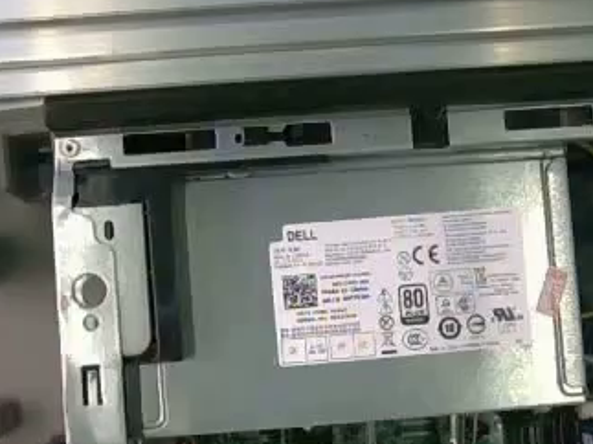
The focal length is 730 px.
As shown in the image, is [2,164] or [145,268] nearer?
[145,268]

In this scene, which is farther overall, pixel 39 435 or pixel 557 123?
pixel 39 435

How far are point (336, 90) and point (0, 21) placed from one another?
0.805 feet

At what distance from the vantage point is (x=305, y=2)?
395mm

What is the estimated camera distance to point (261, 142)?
0.212 m

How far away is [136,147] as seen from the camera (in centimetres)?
21.1

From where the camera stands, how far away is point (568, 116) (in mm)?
223

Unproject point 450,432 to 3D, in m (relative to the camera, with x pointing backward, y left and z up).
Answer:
(-0.357, -0.076, -0.104)

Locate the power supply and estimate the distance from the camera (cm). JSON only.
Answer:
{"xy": [379, 294], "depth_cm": 22.1}

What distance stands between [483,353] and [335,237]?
0.057m

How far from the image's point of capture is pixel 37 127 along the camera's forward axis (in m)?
0.335

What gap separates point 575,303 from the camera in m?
0.226

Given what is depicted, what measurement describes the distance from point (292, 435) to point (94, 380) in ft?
0.568

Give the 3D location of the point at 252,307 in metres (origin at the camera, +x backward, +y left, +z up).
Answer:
(-0.217, 0.013, -0.026)

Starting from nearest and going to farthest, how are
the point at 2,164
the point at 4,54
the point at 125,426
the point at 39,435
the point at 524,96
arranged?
the point at 125,426
the point at 524,96
the point at 2,164
the point at 39,435
the point at 4,54

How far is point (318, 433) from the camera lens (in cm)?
35.2

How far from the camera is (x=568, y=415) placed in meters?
0.354

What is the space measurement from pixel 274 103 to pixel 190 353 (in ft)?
0.254
